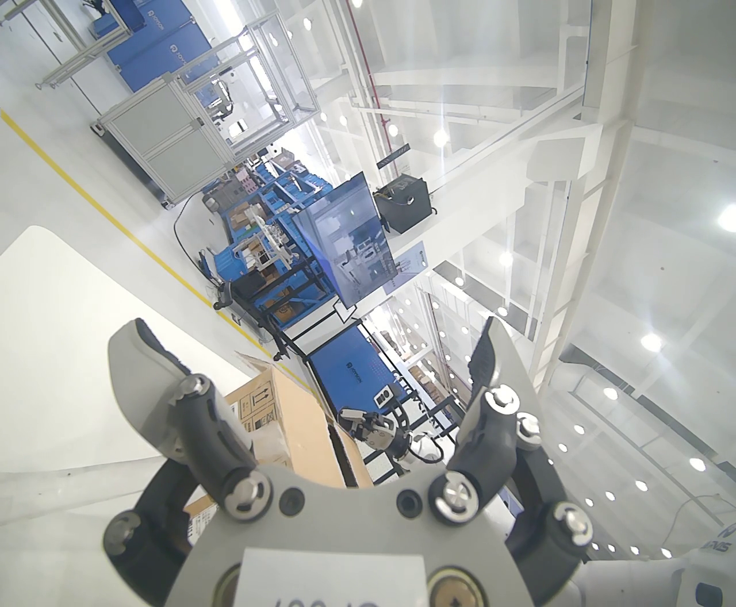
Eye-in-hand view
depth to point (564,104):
2.71m
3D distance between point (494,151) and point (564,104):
0.79m
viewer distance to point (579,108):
2.55m
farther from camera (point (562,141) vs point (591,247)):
point (591,247)
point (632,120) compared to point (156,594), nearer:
point (156,594)
